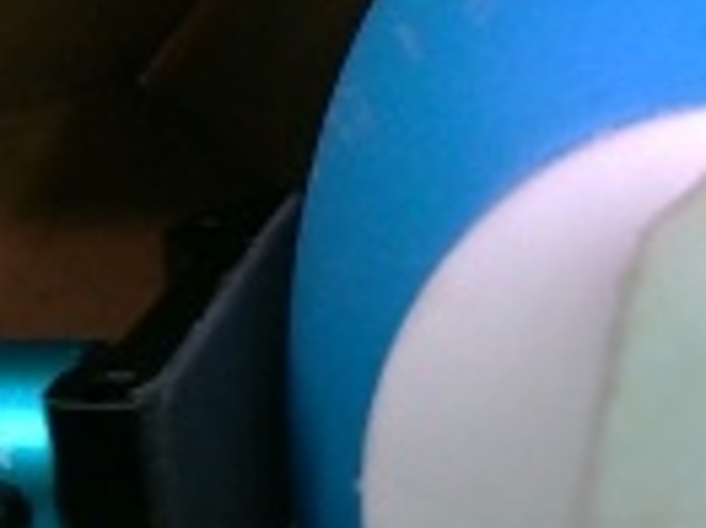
The surface at column 51, row 67 lies at roughly nineteen centimetres from the camera.
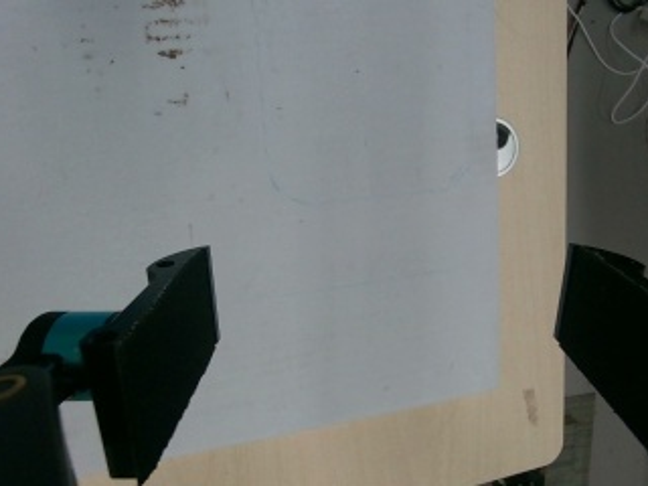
The surface at column 92, row 140 lies at roughly thirty-two centimetres from the camera.
